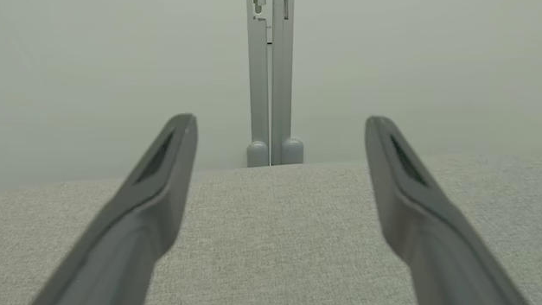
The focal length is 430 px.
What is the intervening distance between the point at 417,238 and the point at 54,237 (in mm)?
357

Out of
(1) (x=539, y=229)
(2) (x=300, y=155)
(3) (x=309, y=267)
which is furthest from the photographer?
(2) (x=300, y=155)

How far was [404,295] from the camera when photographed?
0.299 metres

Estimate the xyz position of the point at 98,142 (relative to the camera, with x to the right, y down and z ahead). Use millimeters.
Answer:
(-308, -18, 749)

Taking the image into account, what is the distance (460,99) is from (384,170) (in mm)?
816

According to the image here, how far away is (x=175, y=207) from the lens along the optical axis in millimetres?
85

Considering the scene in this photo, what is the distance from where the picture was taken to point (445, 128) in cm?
84.9

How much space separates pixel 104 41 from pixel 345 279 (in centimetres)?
55.3

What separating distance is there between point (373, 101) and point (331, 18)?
7.23 inches

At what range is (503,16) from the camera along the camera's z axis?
752 mm

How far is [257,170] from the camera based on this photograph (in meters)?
0.482

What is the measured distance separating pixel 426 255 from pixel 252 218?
30.8 cm

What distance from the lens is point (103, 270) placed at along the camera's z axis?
0.066 metres

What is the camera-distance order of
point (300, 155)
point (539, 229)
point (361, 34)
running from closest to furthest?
point (539, 229), point (361, 34), point (300, 155)

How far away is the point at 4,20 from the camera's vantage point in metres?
0.628

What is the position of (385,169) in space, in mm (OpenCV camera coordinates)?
(25, 4, 92)

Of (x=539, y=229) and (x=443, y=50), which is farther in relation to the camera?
(x=443, y=50)

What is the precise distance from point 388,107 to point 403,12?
17.9 cm

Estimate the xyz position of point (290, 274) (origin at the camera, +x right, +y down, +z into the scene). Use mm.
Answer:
(15, 88, 319)

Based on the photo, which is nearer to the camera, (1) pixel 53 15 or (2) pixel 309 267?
(2) pixel 309 267

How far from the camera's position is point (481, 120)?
2.797ft

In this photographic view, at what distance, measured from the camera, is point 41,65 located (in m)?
0.669

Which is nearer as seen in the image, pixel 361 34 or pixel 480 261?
pixel 480 261
